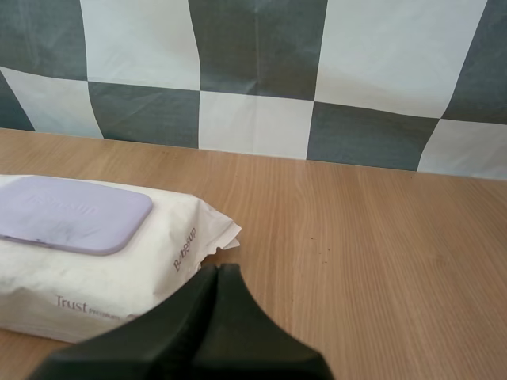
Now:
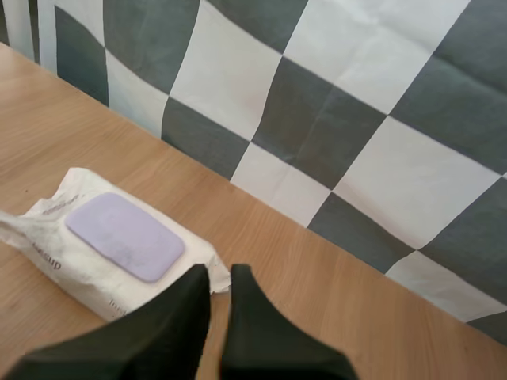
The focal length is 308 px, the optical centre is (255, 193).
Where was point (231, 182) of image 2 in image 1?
[200, 148]
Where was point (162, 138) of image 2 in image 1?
[105, 137]
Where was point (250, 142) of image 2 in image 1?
[200, 90]
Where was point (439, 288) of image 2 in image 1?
[486, 155]
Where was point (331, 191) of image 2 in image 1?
[313, 101]
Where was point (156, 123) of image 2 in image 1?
[91, 123]
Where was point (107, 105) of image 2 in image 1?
[31, 130]
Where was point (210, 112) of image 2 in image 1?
[140, 77]
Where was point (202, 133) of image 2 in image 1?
[143, 107]
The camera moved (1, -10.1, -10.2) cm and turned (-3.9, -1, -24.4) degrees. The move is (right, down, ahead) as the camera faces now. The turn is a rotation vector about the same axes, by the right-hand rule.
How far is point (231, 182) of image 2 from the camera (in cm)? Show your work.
In image 1: (200, 148)
Lens distortion: small
Without the rotation = (200, 148) rotated by (3.9, 1, 24.4) degrees = (233, 109)
Parallax in y = 109 - 182 = -73 px
Pixels from centre = 109 - 193 = -84 px
Depth = (focal length * move down - pixels from centre * move ahead) / parallax = (308 * (-10.1) - (-84) * (-10.2)) / (-73) = (-3110.8 - 856.8) / (-73) = -3967.6 / (-73) = 54.4 cm
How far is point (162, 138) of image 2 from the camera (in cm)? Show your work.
In image 1: (105, 137)
Lens distortion: small
Without the rotation = (105, 137) rotated by (3.9, 1, 24.4) degrees = (150, 59)
Parallax in y = 59 - 138 = -79 px
Pixels from centre = 59 - 193 = -134 px
Depth = (focal length * move down - pixels from centre * move ahead) / parallax = (308 * (-10.1) - (-134) * (-10.2)) / (-79) = (-3110.8 - 1366.8) / (-79) = -4477.6 / (-79) = 56.7 cm
